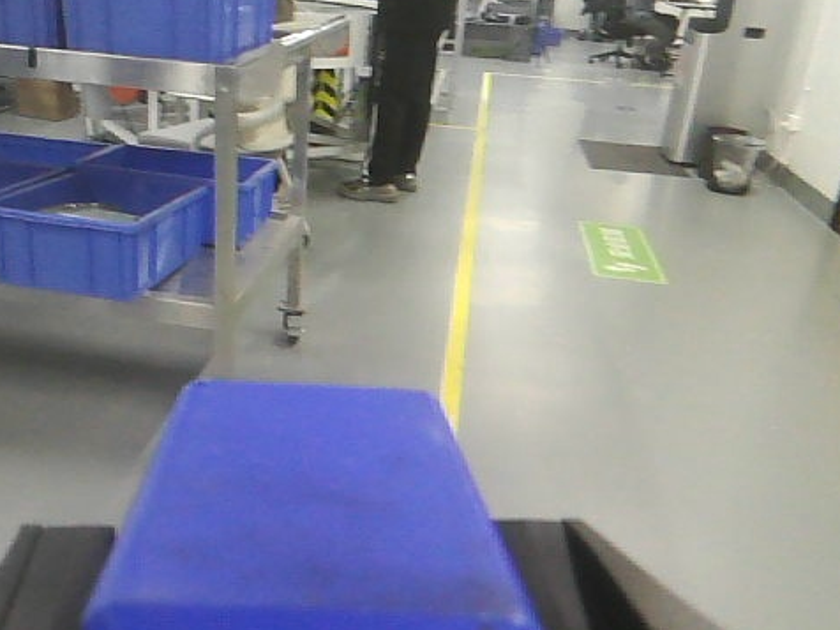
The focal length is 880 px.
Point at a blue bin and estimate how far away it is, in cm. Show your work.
Location: (311, 620)
Endpoints: (96, 588), (521, 588)
Apparent span = 521 - 96 = 425 px
True span ~ 3.9 cm
Distance from the camera = focal length * true span / apparent span = 880 * 3.9 / 425 = 8.1 cm
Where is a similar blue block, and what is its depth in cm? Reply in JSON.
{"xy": [209, 15], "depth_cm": 163.2}
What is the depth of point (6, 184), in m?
2.16
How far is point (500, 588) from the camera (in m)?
0.08
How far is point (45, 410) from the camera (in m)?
2.05
